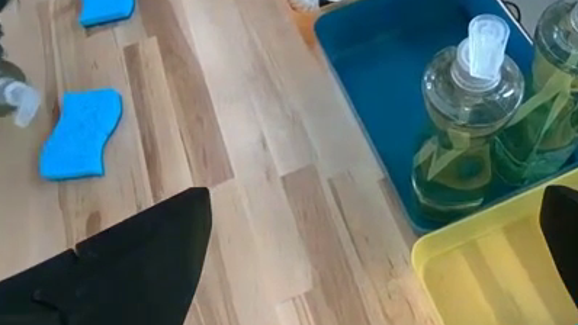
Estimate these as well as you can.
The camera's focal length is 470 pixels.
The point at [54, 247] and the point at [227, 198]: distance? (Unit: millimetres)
182 millimetres
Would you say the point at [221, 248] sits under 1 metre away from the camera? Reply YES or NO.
YES
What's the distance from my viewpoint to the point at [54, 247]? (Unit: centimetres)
51.3 centimetres
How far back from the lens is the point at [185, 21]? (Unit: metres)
0.608 metres
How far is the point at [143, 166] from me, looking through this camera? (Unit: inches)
20.9 inches
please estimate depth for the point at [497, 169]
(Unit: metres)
0.437 metres
